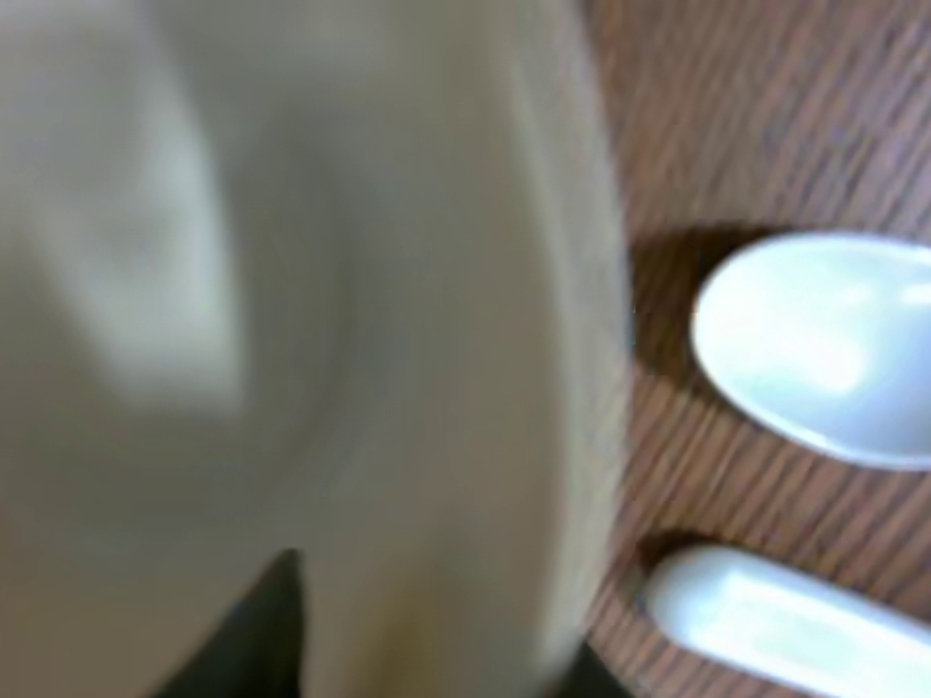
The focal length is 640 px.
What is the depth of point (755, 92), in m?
0.10
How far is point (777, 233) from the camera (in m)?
0.10
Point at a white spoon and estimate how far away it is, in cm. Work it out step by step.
Pixel: (851, 331)
Edge pixels: (851, 233), (851, 460)
Span in pixels = 460 − 233 = 227 px
True span ≈ 3.6 cm
Depth = focal length × true span / span in pixels = 640 × 3.6 / 227 = 10.1 cm
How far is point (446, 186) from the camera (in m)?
0.11
